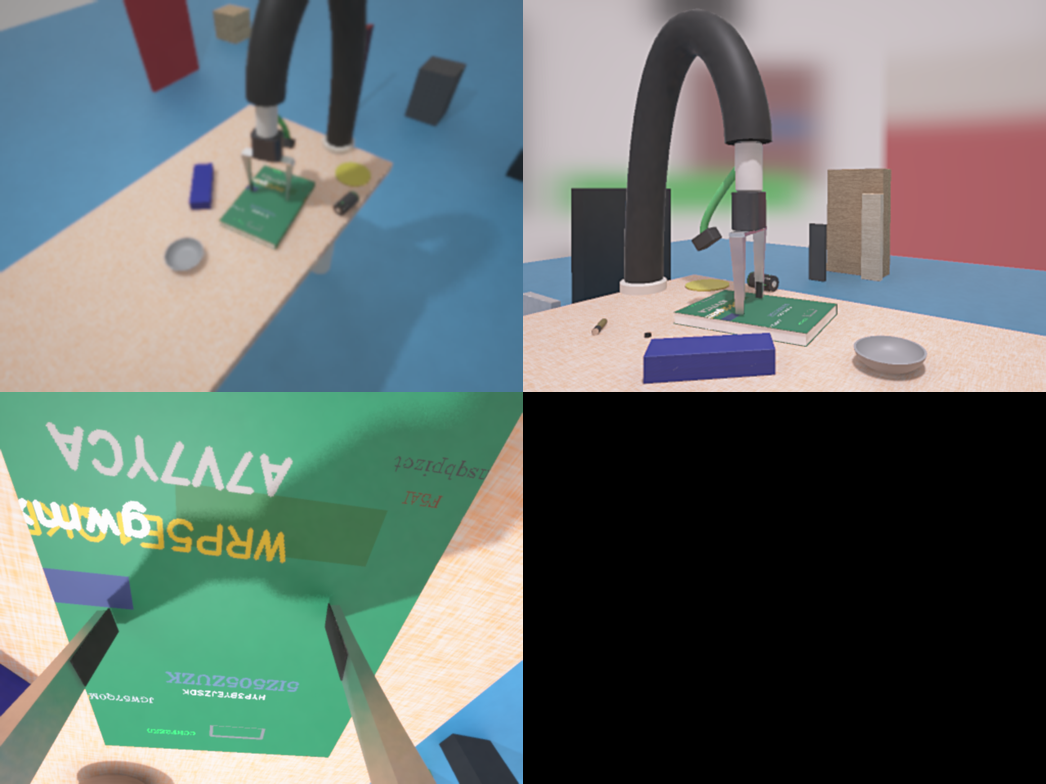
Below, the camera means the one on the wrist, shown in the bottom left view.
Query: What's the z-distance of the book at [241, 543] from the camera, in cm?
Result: Close to 10.1 cm.
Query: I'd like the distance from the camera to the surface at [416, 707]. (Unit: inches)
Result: I'd say 7.6 in.
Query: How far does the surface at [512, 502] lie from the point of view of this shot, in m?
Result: Roughly 0.112 m.
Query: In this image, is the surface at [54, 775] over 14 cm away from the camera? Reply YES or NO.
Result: YES
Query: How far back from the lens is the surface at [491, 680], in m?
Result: Estimated at 0.176 m.
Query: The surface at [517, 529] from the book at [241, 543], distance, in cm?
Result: Approximately 11.7 cm.
